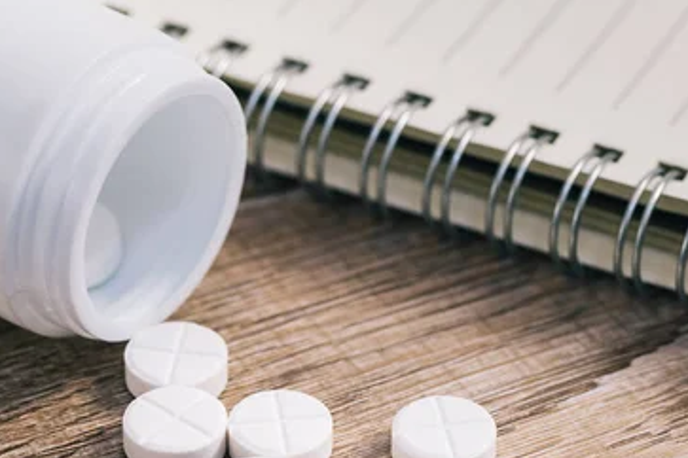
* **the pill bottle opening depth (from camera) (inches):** 9.0
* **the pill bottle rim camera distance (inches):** 8.0
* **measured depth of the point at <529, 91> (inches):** 9.3
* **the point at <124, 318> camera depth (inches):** 8.7
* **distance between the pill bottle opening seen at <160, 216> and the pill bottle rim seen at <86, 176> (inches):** 1.0
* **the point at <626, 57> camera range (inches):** 9.4
